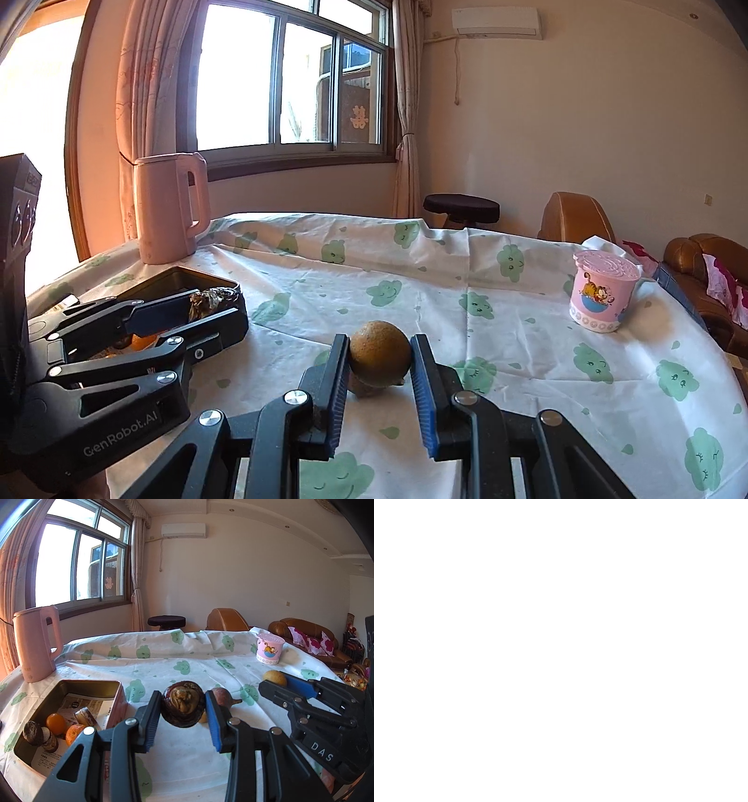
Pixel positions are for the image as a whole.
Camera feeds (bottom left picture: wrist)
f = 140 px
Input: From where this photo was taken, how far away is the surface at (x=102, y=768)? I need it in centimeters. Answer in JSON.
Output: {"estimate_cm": 5.1}
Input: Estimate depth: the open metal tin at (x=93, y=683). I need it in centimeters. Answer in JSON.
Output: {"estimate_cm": 22.5}
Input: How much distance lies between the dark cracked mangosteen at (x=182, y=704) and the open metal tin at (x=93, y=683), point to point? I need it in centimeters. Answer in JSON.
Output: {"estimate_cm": 20.6}
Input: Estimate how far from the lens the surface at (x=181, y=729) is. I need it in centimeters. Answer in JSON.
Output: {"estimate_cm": 19.7}
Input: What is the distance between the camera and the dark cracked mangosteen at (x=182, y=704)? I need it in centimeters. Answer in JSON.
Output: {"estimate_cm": 10.2}
